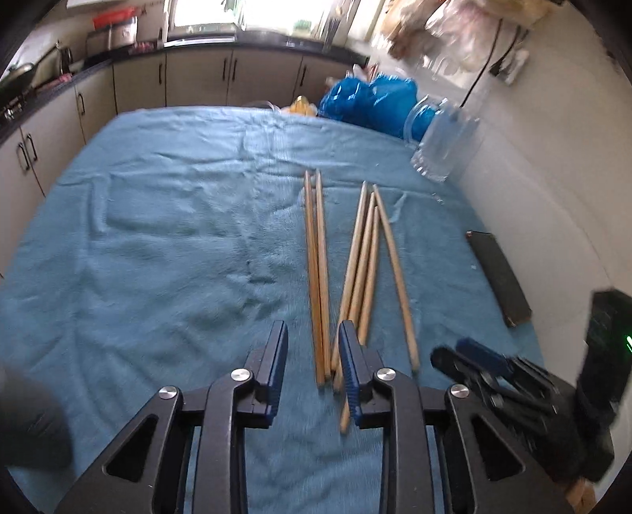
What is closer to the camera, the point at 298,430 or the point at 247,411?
the point at 247,411

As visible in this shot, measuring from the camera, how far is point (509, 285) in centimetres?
27.7

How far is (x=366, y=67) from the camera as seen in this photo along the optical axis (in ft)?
3.25

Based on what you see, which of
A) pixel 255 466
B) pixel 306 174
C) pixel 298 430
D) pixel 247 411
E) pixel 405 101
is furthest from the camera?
pixel 405 101

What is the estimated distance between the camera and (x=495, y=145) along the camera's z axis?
41.8 cm

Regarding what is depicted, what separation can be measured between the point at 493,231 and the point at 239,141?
1.797 ft

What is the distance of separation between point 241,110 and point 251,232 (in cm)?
30.8

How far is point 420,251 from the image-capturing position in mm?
268

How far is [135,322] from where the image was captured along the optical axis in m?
0.14

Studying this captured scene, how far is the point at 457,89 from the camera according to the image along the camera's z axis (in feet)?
1.60

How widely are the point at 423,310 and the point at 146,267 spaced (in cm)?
25.4

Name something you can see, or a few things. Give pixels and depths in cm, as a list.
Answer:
- blue towel (157, 245): 18.2 cm

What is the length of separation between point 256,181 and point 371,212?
0.451 feet

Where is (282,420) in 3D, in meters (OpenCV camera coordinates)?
(-0.022, 0.106, 0.132)

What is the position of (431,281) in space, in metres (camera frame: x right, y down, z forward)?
(0.127, 0.026, 0.245)

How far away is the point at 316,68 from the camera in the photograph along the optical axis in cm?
101.6

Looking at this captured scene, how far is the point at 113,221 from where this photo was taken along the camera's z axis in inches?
7.08

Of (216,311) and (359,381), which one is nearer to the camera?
(359,381)
